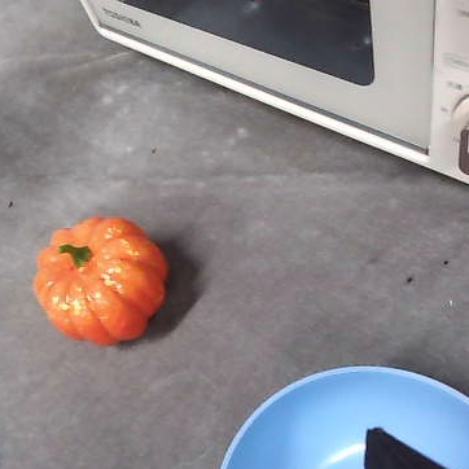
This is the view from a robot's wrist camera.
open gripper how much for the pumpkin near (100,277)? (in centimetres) 8.1 cm.
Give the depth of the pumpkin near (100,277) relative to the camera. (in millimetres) 345 mm.
